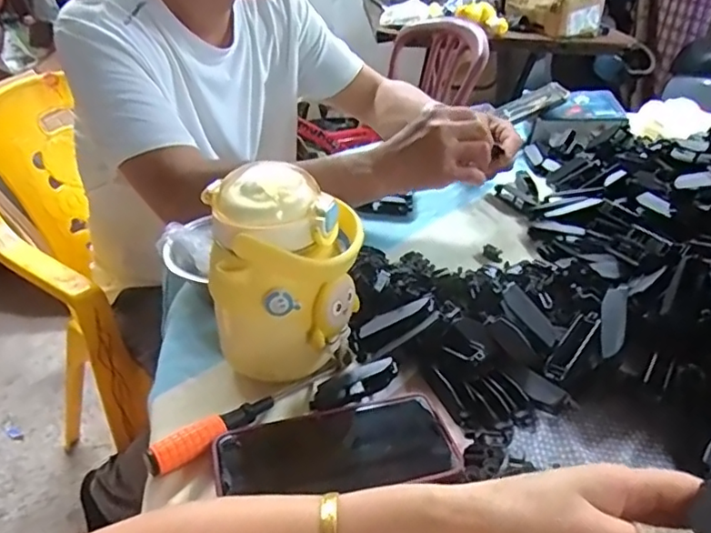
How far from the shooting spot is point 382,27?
2148 mm

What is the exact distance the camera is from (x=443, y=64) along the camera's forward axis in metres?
1.756

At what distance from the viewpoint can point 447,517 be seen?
0.264m

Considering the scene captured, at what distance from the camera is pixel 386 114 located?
955mm

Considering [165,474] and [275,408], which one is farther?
[275,408]

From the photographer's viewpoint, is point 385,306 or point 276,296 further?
point 385,306

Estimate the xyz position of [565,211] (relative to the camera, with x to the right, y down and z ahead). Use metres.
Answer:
(0.247, -0.065, 0.690)

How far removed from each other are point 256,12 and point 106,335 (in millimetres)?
589

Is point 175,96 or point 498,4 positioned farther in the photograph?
point 498,4

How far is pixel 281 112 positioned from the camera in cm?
103.9

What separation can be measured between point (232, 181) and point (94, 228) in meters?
0.769

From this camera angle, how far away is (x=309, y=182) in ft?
1.425

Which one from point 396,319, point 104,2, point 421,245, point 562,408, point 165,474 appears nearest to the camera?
point 165,474

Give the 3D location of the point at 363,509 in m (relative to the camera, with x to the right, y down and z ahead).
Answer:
(0.004, 0.118, 0.284)

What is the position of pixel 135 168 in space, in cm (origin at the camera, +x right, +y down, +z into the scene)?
(-27.3, -12.1, 72.9)

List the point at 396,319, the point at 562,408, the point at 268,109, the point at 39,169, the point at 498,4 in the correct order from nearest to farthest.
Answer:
the point at 562,408 → the point at 396,319 → the point at 268,109 → the point at 39,169 → the point at 498,4

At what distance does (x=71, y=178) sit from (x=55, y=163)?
0.047 metres

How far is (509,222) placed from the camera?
2.360 ft

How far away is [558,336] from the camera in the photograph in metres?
0.476

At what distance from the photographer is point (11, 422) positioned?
155.0 centimetres

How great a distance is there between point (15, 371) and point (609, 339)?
68.62 inches

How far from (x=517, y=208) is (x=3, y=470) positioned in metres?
1.368

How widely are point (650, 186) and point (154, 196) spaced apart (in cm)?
59.6
